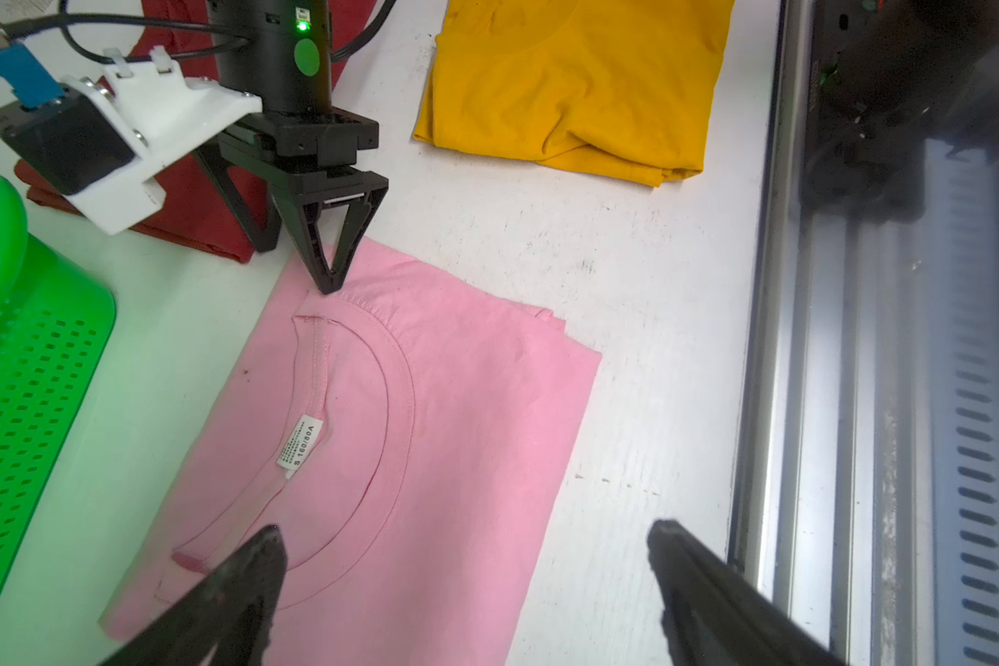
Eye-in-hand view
What is the forward (approach-axis) distance from the jaw tips to the basket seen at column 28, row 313?
1: 13.6 centimetres 2: 24.2 centimetres
1

For the basket, what's the left/right correction for the gripper?
1: 25.9 centimetres left 2: 25.9 centimetres right
1

From the fingertips, how far forward (along the gripper axis) is the small white neck label?
1: 23.5 centimetres 2: 12.4 centimetres
2

whats the distance gripper tips -> the pink t-shirt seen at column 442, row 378
1: 15.7 centimetres 2: 11.1 centimetres 3: 7.9 centimetres 4: 22.2 centimetres
1

